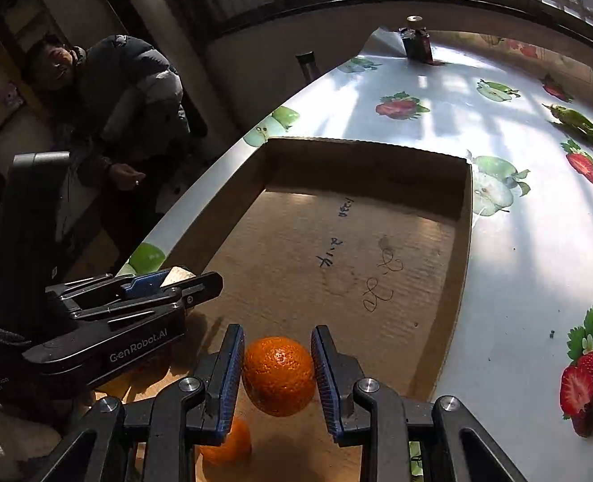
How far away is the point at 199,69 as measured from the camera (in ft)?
4.72

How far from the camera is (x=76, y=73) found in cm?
54.6

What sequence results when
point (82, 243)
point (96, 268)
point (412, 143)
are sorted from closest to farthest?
point (412, 143)
point (96, 268)
point (82, 243)

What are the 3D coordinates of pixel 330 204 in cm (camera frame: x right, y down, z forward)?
(2.8, -3.1, 22.9)

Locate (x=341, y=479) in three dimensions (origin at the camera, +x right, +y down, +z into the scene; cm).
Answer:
(2.8, 12.6, 10.4)

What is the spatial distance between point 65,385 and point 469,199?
23.4cm

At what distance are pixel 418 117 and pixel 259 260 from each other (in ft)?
0.82

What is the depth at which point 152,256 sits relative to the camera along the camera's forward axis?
0.24 metres

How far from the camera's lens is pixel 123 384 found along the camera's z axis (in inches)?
6.49

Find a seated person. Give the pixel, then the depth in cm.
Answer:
[122,80], 63.6 cm

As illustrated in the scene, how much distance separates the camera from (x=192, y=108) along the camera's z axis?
1415 mm

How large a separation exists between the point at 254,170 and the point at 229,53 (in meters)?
1.60

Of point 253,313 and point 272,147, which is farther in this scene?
point 272,147

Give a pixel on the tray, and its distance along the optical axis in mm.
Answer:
[465,238], 144 mm

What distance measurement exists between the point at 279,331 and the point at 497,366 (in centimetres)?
14.2

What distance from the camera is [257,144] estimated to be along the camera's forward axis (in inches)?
12.07

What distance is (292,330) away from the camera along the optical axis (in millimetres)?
169

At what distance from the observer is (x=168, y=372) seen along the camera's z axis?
17.3 cm

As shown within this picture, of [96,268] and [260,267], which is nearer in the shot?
[260,267]
